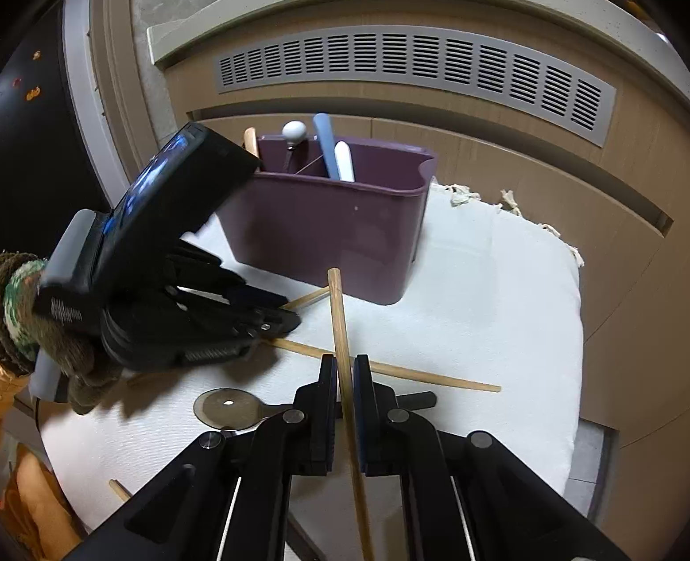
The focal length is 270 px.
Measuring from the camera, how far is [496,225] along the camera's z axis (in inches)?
11.19

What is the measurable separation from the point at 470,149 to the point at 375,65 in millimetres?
155

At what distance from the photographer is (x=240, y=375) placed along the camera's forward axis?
7.24 inches

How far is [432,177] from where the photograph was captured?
162mm

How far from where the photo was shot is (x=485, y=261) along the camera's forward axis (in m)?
0.252

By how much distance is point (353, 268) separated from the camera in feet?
0.673

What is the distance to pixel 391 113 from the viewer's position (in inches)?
11.88

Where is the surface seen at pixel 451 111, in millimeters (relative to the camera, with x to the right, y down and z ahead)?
(125, -200, 259)

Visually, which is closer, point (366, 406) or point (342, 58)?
point (366, 406)

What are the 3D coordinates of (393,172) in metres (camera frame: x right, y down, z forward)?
(0.040, -0.090, 0.213)

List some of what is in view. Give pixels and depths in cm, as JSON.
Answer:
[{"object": "black-handled spoon", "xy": [231, 407], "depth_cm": 16.3}, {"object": "cloth", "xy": [501, 327], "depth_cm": 20.0}, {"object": "purple divided utensil holder", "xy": [328, 230], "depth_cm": 18.7}, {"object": "vent grille", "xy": [412, 75], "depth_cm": 24.4}]

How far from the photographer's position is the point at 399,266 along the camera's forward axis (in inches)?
7.56

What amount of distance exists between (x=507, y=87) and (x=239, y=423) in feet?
1.295

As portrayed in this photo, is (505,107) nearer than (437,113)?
Yes

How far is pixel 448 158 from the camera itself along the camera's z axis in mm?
300

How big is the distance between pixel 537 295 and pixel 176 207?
0.952 ft

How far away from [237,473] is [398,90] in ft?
1.203

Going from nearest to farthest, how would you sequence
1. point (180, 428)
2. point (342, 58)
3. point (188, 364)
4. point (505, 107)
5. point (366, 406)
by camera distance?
point (366, 406), point (188, 364), point (180, 428), point (505, 107), point (342, 58)
